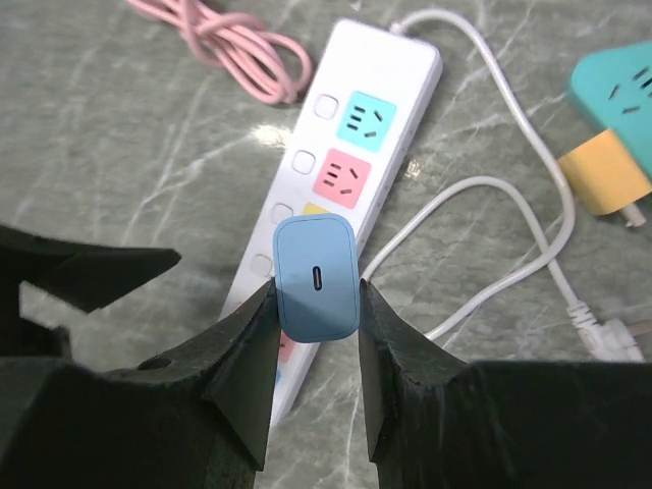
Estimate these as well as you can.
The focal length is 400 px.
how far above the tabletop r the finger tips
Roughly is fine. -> 162 mm
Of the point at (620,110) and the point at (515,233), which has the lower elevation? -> the point at (515,233)
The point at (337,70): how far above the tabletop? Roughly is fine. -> 30 mm
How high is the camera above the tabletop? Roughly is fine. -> 301 mm
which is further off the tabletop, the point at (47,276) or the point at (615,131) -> the point at (47,276)
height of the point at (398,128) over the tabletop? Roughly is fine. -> 31 mm
